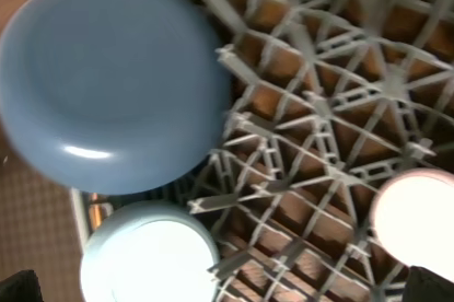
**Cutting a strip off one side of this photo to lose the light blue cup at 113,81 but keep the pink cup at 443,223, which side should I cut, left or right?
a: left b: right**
a

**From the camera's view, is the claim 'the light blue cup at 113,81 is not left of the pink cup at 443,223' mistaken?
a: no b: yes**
b

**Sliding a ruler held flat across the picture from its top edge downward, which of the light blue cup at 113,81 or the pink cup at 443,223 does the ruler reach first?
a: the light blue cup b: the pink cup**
a

